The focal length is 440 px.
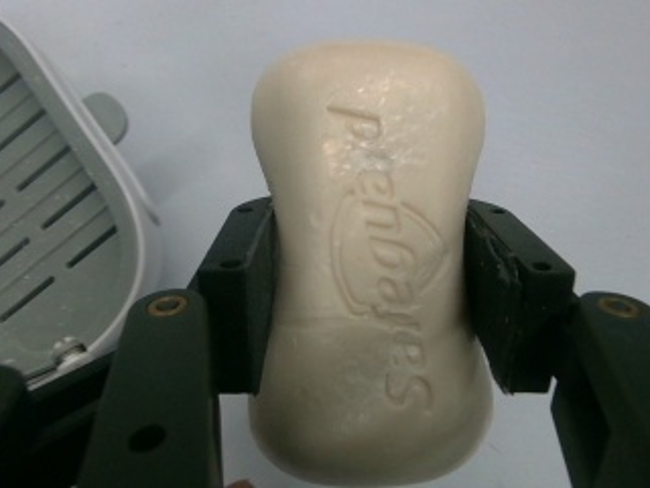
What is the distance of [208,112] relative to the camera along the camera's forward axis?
0.202m

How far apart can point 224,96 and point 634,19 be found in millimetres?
222

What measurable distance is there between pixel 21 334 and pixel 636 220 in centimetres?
26.6

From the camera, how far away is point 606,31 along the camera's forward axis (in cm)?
22.8

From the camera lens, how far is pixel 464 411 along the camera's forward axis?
0.255ft

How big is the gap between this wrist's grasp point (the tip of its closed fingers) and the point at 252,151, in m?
0.108

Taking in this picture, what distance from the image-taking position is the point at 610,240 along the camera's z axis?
0.682ft

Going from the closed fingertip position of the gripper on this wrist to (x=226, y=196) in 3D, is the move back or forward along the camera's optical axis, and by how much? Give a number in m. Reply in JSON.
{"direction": "forward", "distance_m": 0.087}

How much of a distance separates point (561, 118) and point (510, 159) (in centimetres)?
3.7

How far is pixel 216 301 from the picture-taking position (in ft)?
0.234

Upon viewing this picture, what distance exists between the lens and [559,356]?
70 mm

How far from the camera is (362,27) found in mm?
217

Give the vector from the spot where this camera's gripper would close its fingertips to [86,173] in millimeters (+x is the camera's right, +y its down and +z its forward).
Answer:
(-89, -19, 44)

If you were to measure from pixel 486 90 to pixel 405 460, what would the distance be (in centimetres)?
19.3

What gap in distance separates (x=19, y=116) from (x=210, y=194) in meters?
0.072

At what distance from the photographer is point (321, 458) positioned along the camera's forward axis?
7.6cm

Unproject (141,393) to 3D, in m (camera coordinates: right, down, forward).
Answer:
(-0.022, 0.018, 0.053)

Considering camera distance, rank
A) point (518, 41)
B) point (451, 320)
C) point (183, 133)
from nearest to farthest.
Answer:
point (451, 320) → point (183, 133) → point (518, 41)

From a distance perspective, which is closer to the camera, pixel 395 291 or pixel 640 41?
pixel 395 291

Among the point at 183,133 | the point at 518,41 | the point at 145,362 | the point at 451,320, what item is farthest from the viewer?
the point at 518,41

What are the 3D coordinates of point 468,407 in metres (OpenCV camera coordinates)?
(0.026, 0.030, 0.078)

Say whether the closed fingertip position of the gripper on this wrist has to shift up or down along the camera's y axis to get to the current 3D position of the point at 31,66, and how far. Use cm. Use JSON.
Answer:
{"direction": "up", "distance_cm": 5.3}

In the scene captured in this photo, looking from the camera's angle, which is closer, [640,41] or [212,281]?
[212,281]

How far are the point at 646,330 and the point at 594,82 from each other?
0.687ft

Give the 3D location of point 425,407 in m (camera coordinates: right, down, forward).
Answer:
(0.017, 0.028, 0.075)

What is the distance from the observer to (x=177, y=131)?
19.9 cm

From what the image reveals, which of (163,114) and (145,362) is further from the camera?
(163,114)
